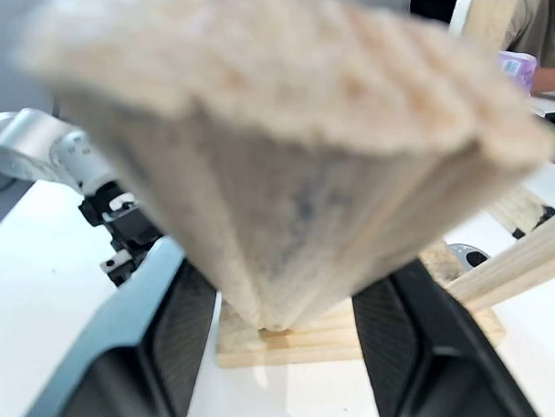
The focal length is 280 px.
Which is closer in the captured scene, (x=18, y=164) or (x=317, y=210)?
(x=317, y=210)

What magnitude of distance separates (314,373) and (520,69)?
0.708 meters

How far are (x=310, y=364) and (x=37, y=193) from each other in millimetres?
450

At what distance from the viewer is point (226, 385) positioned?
8.32 inches

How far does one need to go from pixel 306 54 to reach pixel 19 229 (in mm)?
459

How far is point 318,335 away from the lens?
217mm

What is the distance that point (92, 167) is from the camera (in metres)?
0.246

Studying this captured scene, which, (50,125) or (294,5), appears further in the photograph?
(50,125)

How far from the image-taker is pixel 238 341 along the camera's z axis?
214mm

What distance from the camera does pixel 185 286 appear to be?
0.066 metres

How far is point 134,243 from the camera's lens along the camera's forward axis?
0.690ft

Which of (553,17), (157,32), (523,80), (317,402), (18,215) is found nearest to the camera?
(157,32)

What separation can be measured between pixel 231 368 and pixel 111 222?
146mm

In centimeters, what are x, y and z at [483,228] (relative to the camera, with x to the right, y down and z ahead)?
(25.7, 2.5, 34.8)

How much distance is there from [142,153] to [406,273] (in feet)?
0.201

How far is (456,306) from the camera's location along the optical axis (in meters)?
0.060

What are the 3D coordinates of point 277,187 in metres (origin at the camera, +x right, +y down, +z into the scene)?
(0.000, -0.004, 0.046)

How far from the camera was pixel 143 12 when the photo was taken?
4.1 centimetres

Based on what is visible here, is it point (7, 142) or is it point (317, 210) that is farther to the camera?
point (7, 142)

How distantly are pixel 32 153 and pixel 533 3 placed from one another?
1.169 meters

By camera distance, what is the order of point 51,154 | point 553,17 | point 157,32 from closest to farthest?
point 157,32 < point 51,154 < point 553,17

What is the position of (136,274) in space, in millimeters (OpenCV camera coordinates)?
(-34, 16, 66)

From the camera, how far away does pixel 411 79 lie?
44mm
